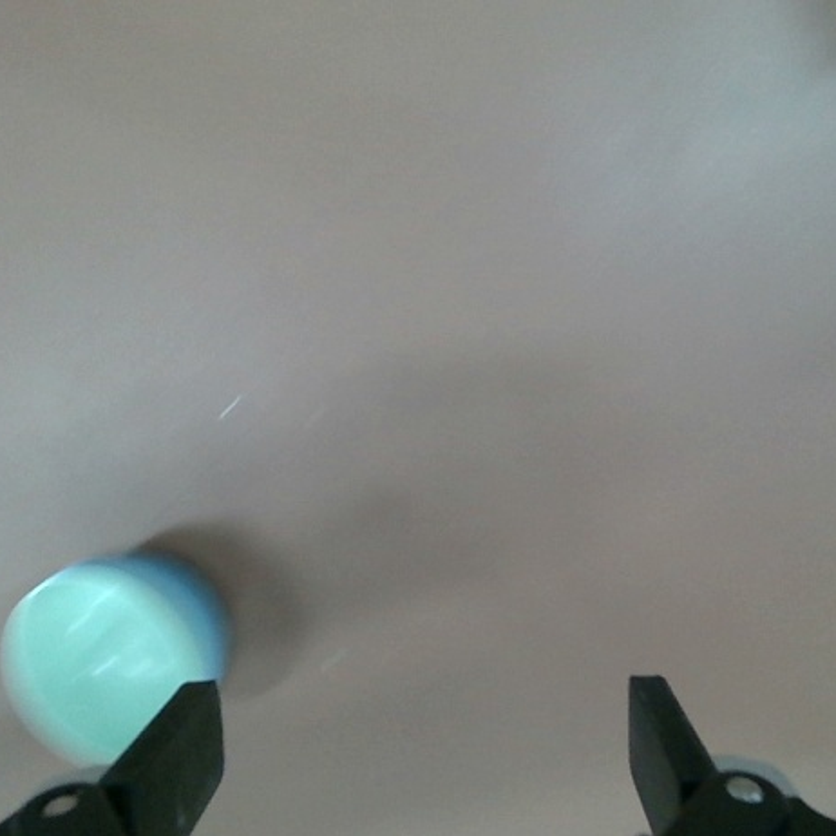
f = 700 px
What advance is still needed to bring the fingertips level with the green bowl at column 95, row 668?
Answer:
10.6 inches in the pointing direction.
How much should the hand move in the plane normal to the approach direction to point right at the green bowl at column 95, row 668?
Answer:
Go 9.0 inches to the left and 4.7 inches down.
